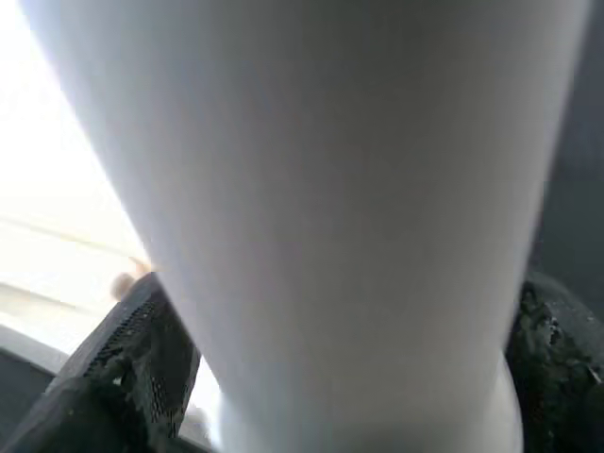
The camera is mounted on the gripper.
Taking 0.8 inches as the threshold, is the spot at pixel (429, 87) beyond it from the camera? yes
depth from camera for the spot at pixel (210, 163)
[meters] approximately 0.050 meters
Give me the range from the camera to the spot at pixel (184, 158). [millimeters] approximately 51 millimeters
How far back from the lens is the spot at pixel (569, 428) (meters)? approximately 0.061 meters
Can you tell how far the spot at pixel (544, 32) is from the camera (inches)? approximately 2.2 inches
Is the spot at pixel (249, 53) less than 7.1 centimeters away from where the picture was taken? yes
